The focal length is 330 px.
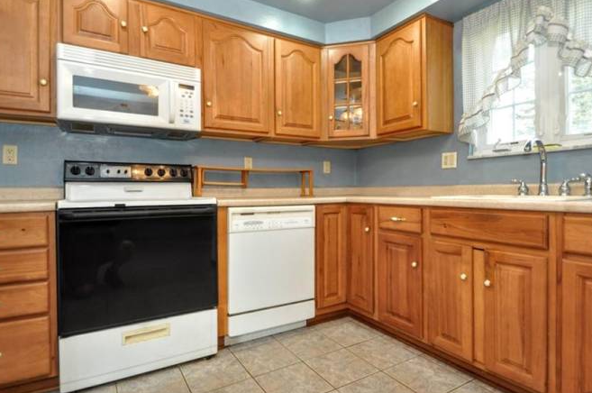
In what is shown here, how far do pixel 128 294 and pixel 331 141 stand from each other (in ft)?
6.20

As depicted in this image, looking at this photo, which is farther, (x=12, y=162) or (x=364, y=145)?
(x=364, y=145)

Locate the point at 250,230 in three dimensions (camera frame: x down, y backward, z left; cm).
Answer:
(22, -212, 30)

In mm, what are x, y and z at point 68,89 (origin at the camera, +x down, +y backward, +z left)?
(-584, -1794, 1246)

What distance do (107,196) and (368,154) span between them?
7.27 ft

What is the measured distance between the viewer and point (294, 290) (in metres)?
2.30

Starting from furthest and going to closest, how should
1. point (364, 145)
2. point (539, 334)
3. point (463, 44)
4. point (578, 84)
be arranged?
point (364, 145), point (463, 44), point (578, 84), point (539, 334)

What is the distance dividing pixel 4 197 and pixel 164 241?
1.02 m

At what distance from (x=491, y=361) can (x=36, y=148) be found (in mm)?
2790

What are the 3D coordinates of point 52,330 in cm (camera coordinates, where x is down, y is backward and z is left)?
(65, -160, 118)

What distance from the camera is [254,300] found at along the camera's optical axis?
7.05 ft

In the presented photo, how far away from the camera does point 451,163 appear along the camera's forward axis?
2.43 metres

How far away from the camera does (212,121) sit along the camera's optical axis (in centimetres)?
228

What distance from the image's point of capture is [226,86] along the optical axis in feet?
7.65

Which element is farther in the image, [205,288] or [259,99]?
[259,99]

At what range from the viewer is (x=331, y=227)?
246 centimetres

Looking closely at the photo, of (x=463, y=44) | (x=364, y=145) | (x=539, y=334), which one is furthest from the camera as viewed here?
(x=364, y=145)

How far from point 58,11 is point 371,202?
219 cm

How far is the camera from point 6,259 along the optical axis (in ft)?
4.98

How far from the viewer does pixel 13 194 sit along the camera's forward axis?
1957 mm

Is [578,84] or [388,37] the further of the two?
[388,37]

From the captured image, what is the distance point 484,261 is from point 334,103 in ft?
5.55

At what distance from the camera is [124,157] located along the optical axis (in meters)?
2.25
